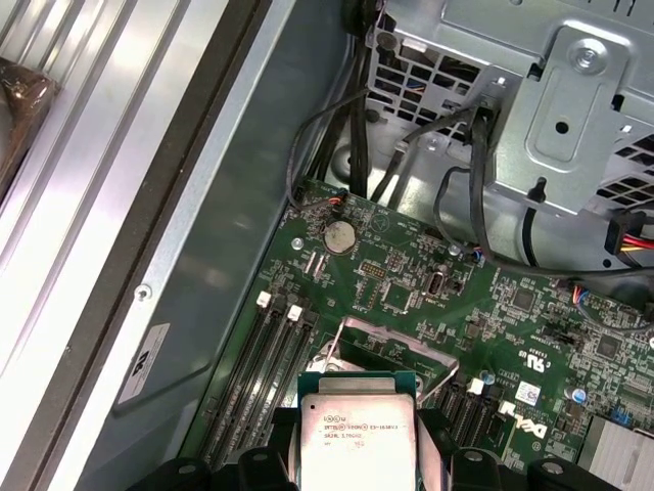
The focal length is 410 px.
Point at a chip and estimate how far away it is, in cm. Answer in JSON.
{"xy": [609, 345], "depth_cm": 24.9}
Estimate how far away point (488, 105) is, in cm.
20.7
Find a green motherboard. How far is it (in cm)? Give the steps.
Position in the image: (542, 370)
Edge pixels: (233, 330), (643, 335)
Size in the image = √((643 - 233)² + (335 - 330)²) = 410 px
Actual size ≈ 25.6 cm
Distance = focal length · actual size / size in the image = 410 · 25.6 / 410 = 25.6 cm
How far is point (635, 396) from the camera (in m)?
0.25
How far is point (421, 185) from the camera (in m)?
0.28
